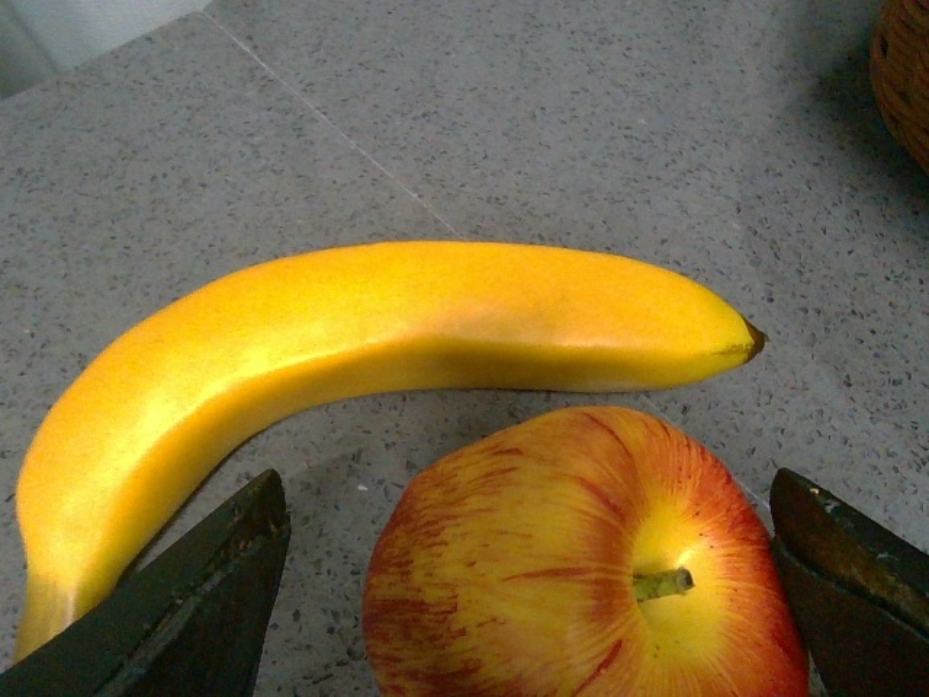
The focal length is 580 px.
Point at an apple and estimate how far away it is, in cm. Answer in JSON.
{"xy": [579, 568], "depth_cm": 7.8}
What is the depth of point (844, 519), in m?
0.082
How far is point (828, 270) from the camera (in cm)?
18.6
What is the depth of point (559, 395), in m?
0.165
